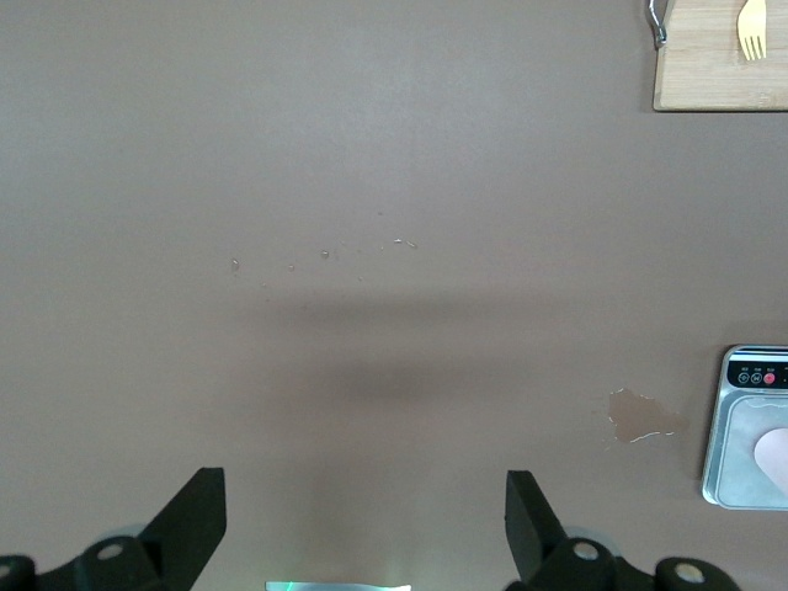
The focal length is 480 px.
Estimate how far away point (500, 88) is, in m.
0.495
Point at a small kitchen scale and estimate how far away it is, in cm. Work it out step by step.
Location: (745, 473)
Endpoints: (744, 346), (744, 509)
Size in the image = 509 − 346 = 163 px
Physical size ≈ 19.8 cm
Distance = focal length × physical size / size in the image = 480 × 19.8 / 163 = 58.3 cm
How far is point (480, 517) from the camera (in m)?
0.613
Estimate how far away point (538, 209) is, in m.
0.523
